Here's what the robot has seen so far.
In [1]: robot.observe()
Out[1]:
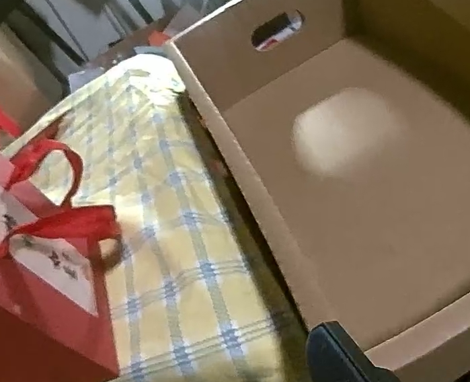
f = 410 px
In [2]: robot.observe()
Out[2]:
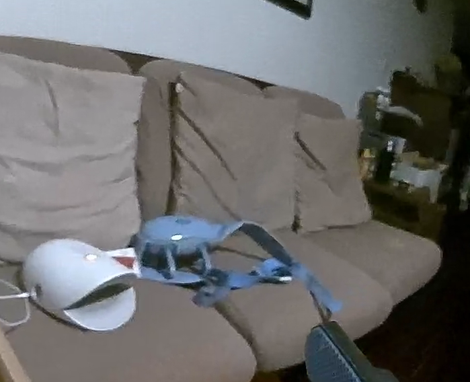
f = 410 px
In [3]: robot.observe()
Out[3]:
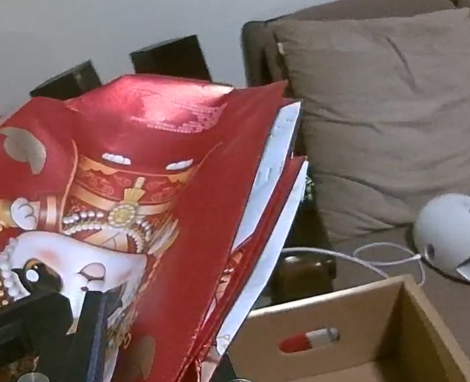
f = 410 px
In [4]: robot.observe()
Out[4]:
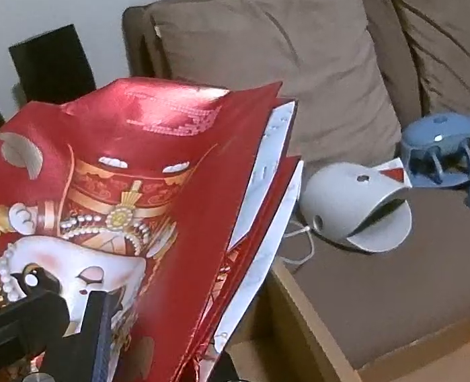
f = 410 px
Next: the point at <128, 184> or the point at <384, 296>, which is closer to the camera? the point at <128, 184>
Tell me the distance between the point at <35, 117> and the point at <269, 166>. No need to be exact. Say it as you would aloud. thirteen centimetres
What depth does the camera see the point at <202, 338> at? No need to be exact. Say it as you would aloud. nine centimetres
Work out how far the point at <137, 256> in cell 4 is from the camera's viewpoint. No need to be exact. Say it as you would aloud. sixteen centimetres
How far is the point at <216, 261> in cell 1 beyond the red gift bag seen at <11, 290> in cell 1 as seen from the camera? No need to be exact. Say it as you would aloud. nine centimetres
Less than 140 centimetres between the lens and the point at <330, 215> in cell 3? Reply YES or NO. YES
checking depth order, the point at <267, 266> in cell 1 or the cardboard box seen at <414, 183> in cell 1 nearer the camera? the point at <267, 266> in cell 1
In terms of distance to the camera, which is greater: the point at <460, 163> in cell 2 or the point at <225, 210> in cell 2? the point at <460, 163> in cell 2
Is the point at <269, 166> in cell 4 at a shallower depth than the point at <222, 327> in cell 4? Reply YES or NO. NO
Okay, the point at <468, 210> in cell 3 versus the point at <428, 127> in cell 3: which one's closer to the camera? the point at <468, 210> in cell 3
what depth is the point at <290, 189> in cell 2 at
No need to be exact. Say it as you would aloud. one hundred fifty-one centimetres
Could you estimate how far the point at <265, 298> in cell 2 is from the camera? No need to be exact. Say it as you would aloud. ninety-one centimetres
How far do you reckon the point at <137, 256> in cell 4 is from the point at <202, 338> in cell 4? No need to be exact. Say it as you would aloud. eight centimetres
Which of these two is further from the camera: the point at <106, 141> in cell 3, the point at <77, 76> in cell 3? the point at <77, 76> in cell 3
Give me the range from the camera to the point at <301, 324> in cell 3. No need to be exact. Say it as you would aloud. forty-three centimetres
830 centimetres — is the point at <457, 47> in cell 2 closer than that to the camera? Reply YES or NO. YES
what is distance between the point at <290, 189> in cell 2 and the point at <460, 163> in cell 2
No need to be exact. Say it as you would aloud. two hundred forty centimetres
